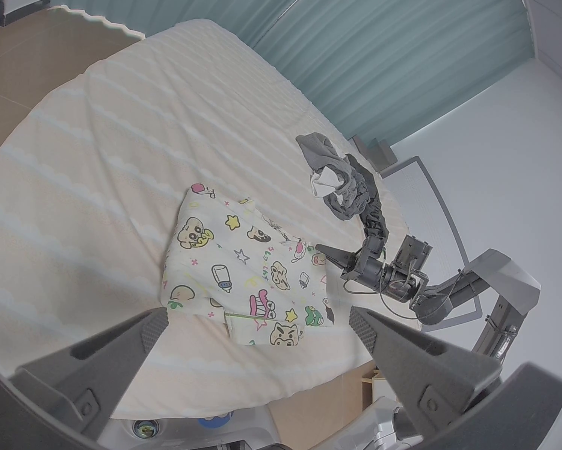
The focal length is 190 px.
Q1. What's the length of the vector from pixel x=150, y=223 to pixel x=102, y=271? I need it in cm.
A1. 8.9

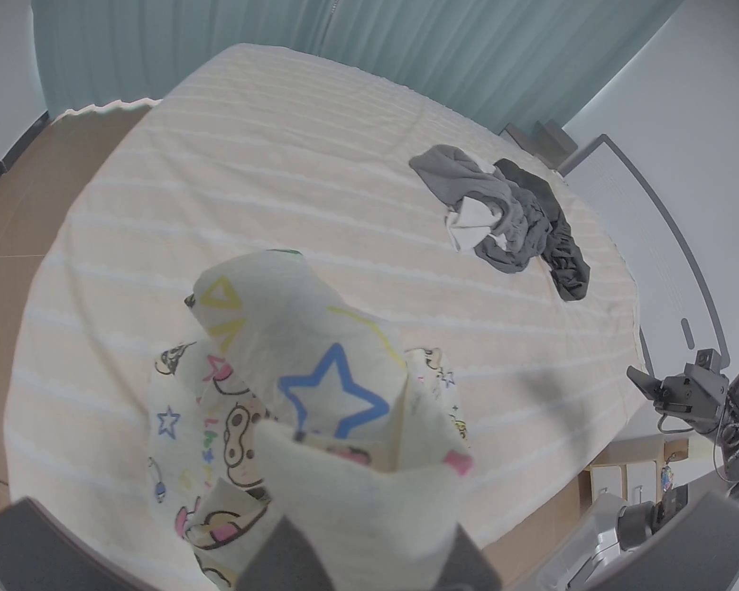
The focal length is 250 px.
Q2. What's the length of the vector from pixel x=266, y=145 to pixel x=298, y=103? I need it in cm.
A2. 23.0

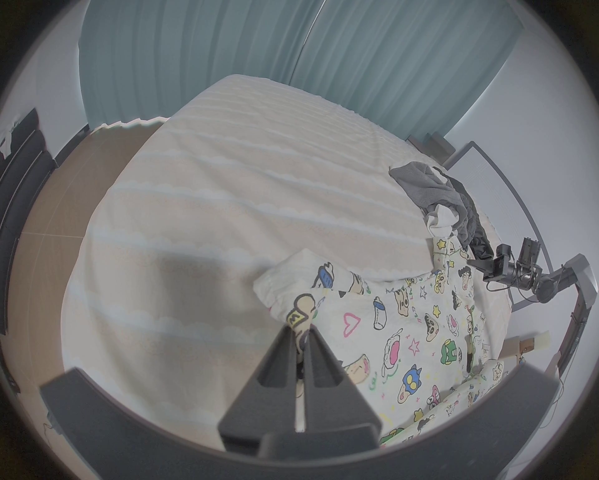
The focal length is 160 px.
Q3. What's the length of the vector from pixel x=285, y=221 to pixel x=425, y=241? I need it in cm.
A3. 34.2

